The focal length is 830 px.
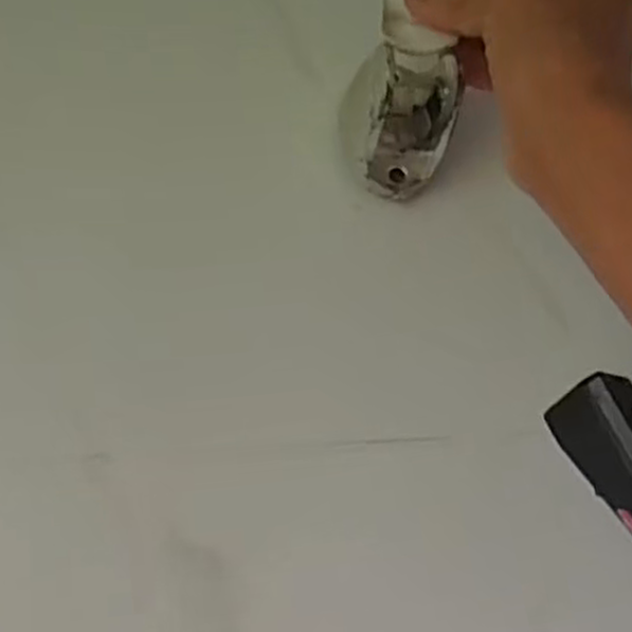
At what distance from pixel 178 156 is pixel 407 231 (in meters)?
0.116

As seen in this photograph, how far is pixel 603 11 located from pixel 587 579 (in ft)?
0.779

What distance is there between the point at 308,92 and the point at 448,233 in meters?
0.097

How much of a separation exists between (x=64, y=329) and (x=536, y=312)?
0.711 ft

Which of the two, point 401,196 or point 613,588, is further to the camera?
point 401,196

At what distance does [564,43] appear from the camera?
0.977 ft

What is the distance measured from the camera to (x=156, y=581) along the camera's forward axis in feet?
1.118

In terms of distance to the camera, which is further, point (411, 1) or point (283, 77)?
point (283, 77)

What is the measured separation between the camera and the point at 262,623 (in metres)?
0.342

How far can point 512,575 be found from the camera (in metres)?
0.366

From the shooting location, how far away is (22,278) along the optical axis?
0.381m

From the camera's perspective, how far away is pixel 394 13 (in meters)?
0.372

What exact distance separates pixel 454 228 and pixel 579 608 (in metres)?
0.185

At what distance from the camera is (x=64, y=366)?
1.215 ft

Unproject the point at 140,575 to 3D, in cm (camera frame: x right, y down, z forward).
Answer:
(-7.1, 10.6, 34.1)

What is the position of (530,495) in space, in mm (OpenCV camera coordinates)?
(98, 82, 372)

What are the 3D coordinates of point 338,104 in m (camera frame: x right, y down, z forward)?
(0.011, -0.103, 0.410)

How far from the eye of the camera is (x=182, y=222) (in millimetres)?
402

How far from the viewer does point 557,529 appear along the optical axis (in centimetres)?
36.9
